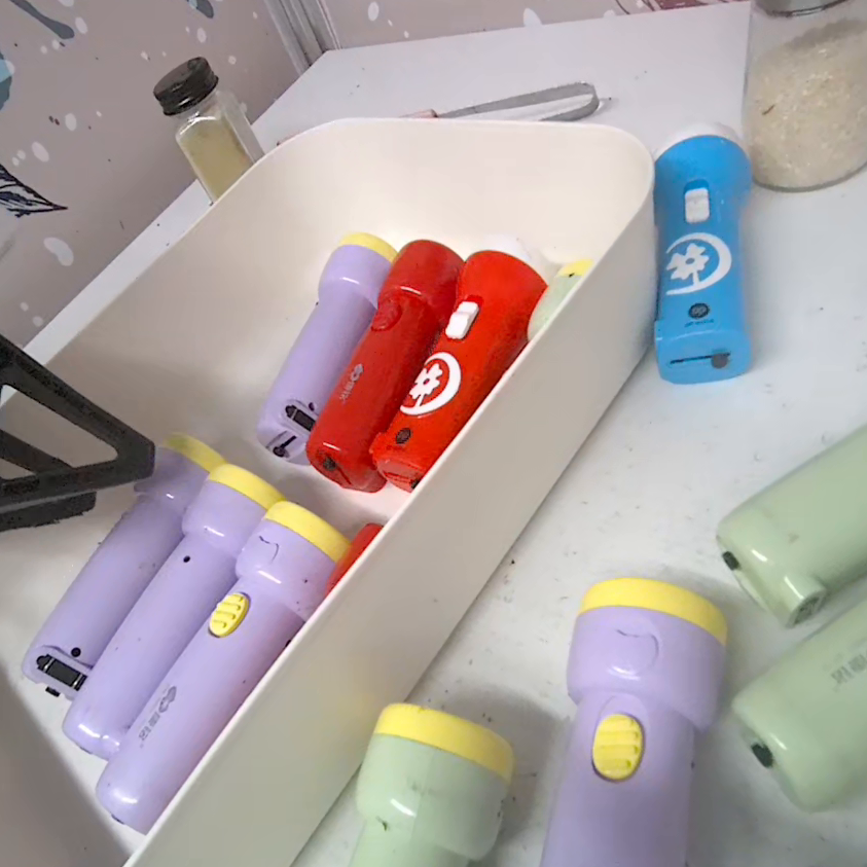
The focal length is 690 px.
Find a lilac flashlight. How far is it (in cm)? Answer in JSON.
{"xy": [646, 663], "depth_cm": 19.5}
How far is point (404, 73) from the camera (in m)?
0.606
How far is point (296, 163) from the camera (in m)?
0.408
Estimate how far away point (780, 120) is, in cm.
32.2
